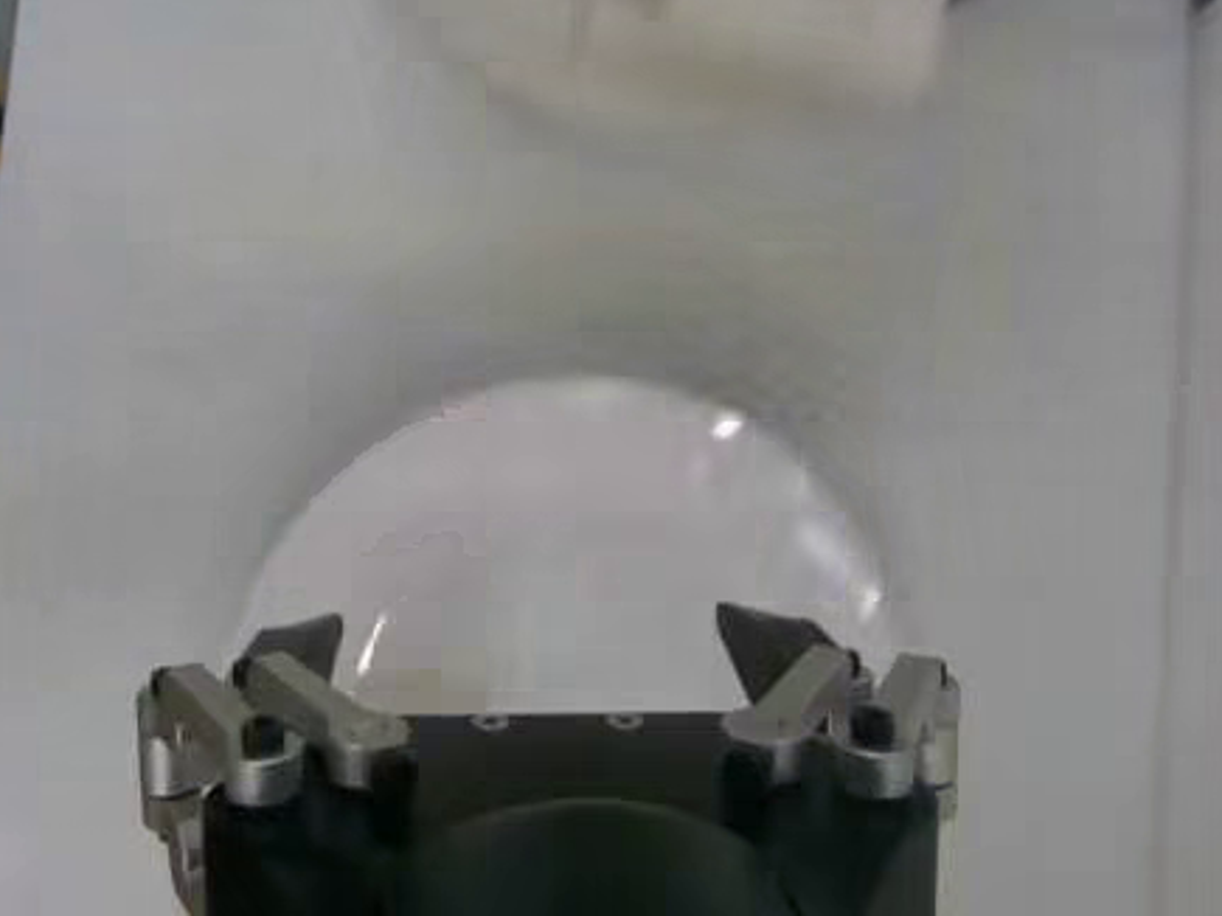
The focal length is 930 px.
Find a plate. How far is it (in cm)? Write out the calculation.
Location: (571, 515)
Endpoints: (275, 549), (859, 542)
Span in pixels = √((859 − 275)² + (549 − 542)²) = 584 px
Actual span ≈ 26.6 cm
Depth = focal length × actual span ÷ span in pixels = 930 × 26.6 ÷ 584 = 42.4 cm
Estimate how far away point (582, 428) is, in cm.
41.1
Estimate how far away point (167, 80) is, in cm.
39.8
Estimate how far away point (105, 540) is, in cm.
38.7
